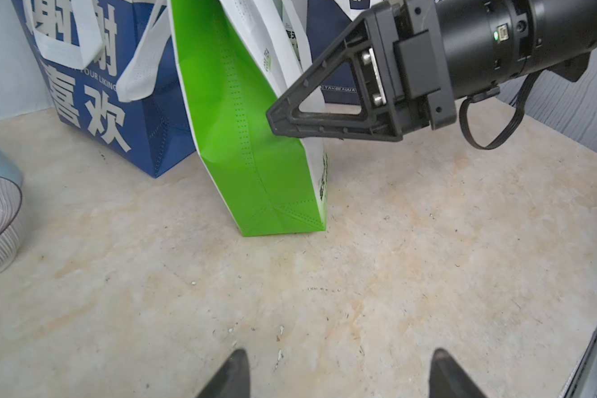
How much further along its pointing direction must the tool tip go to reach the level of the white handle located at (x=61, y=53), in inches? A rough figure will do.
12in
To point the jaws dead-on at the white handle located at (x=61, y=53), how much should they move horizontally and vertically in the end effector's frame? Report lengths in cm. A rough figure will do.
left: 29cm and up: 6cm
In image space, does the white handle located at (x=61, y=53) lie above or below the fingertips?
above
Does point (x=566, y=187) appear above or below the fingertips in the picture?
above
